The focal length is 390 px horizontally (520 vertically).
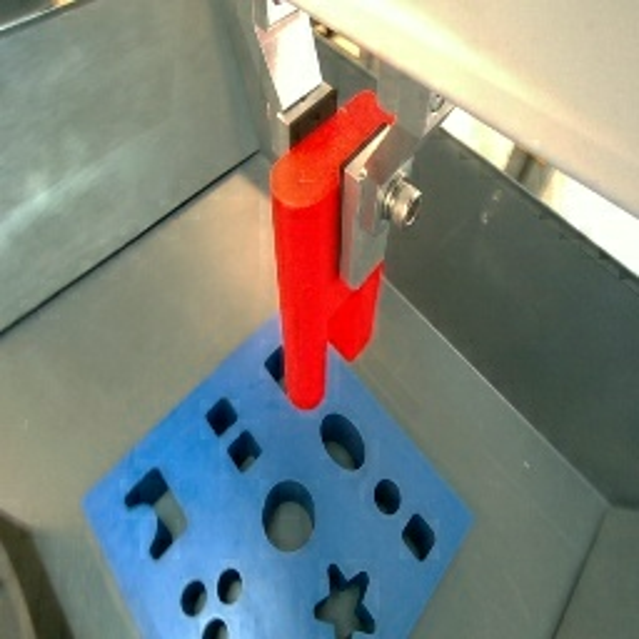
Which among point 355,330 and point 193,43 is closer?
point 355,330

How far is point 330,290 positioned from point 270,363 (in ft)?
0.814

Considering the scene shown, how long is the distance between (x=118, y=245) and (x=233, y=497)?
303 mm

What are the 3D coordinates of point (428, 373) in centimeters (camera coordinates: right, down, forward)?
(12.9, 4.5, 43.5)

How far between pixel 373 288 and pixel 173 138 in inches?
16.33

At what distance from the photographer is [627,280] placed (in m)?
0.315

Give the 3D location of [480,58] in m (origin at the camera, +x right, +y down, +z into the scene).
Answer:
(0.028, -0.033, 0.065)

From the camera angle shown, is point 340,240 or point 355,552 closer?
point 340,240

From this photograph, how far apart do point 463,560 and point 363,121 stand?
32.9 centimetres

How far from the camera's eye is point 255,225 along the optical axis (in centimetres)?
51.9

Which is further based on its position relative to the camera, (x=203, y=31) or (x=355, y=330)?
(x=203, y=31)

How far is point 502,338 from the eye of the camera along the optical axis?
40.7cm

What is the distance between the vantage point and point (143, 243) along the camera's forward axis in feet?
1.625

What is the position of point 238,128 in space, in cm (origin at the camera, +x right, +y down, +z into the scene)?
(-10.6, -20.6, 55.8)

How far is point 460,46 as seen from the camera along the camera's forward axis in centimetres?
6.6

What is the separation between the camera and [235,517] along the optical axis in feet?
1.020

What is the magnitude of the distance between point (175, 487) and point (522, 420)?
0.353 metres

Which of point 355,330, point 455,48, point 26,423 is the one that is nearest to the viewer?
point 455,48

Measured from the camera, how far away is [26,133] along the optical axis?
39.7cm

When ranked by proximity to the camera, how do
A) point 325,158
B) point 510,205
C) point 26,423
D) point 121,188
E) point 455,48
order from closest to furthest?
point 455,48 → point 325,158 → point 510,205 → point 26,423 → point 121,188

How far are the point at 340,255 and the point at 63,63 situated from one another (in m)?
0.417

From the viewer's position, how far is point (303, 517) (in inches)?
14.13

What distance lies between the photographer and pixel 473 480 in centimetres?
38.5
